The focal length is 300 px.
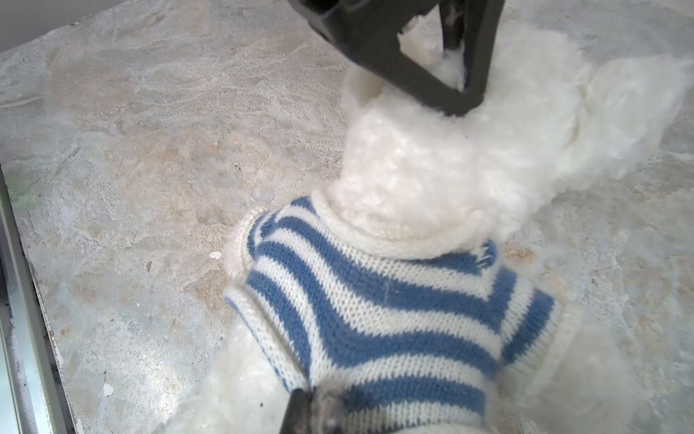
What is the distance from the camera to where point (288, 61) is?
0.354m

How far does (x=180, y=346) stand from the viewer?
7.68 inches

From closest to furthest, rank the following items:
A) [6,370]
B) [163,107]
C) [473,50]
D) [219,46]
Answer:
[473,50] < [6,370] < [163,107] < [219,46]

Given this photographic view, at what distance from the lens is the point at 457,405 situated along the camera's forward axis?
9.9 cm

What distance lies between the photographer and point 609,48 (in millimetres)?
384

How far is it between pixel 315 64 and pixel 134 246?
0.860 feet

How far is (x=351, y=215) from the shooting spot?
12.7 centimetres

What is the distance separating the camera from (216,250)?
0.232m

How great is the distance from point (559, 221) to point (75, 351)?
38.2 cm

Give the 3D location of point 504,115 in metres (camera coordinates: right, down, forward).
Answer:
(0.067, -0.041, 0.145)

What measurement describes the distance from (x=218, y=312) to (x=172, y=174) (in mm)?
138

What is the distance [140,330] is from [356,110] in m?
0.205

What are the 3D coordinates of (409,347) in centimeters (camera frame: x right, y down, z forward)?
(2.0, 4.0, 10.0)

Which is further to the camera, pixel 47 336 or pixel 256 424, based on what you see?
pixel 47 336

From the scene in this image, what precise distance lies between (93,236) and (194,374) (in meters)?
0.149

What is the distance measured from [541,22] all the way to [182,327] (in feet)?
1.616

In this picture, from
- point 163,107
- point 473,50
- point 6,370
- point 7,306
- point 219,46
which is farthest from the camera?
point 219,46

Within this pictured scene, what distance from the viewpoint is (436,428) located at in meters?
0.093

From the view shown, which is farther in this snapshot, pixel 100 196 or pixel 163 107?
pixel 163 107

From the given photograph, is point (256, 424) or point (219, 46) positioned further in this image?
point (219, 46)

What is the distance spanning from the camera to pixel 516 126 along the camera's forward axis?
0.474 ft

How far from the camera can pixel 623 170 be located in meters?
0.147

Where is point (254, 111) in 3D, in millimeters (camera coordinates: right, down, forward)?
(-99, -103, 311)
